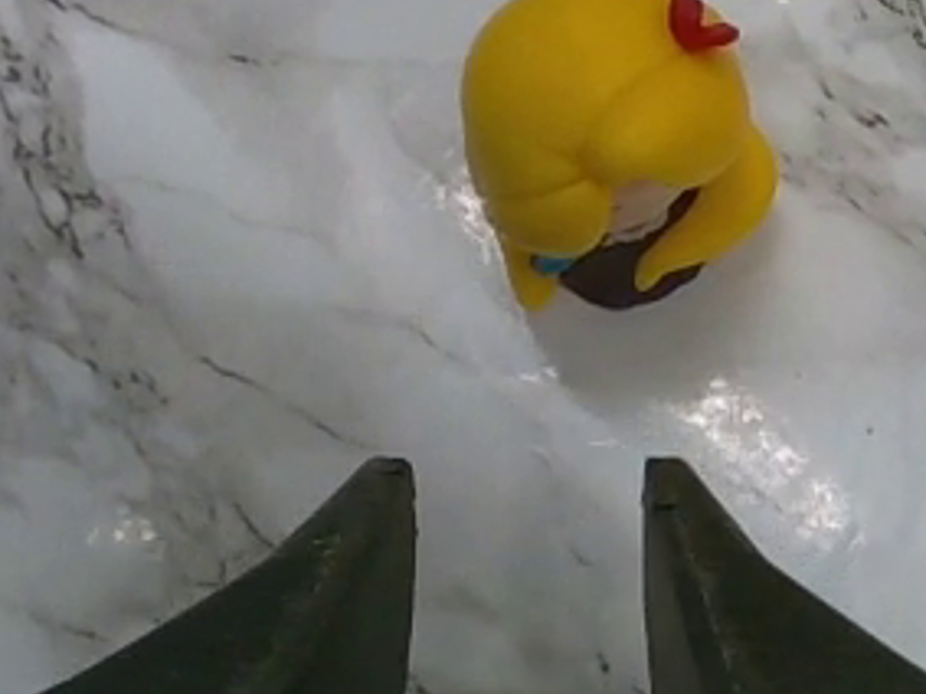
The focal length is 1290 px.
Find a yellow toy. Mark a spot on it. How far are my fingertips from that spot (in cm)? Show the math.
Where the fingertips would meet: pixel (525, 495), depth ≈ 14.9 cm
Yellow toy: pixel (623, 168), depth ≈ 14.4 cm
Ahead = object depth − fingertip depth = 14.4 − 14.9 = -0.5 cm
Right of the fingertips ≈ 1.1 cm
Down from the fingertips ≈ -3.7 cm
Total distance = √(ahead² + right² + down²) = √((-0.5)² + 1.1² + (-3.7)²) = 3.9 cm
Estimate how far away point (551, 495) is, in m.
0.187
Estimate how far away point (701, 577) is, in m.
0.105
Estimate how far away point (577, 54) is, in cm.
14.7
